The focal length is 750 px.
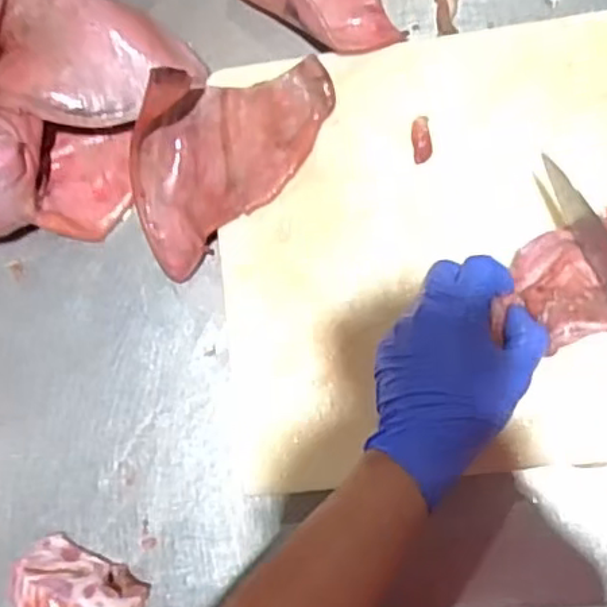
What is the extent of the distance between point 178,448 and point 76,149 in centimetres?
23.4

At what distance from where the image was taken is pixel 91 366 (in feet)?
1.828

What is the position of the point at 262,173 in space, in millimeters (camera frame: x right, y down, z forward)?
(-27, -88, 523)

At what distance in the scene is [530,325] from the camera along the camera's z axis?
45.6 centimetres

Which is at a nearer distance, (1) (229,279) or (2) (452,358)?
(2) (452,358)

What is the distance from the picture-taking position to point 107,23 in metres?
0.543

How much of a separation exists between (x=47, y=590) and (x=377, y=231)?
31.7cm

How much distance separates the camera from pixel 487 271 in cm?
44.3

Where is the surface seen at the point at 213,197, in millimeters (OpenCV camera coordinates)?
(-61, -73, 530)

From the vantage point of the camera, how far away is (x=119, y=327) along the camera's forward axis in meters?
0.558

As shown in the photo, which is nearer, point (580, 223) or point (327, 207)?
point (580, 223)

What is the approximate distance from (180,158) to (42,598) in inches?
12.09

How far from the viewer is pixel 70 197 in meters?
0.562

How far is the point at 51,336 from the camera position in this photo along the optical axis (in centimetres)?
56.7

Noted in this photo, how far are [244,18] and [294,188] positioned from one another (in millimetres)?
150

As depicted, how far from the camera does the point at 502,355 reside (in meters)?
0.439

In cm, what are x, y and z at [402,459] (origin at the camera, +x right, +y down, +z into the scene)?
(5.7, 8.9, 42.2)

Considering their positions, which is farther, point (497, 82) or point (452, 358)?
point (497, 82)

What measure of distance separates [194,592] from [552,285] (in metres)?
0.317

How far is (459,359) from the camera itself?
0.428 m

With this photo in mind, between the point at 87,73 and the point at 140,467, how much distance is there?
27.7cm
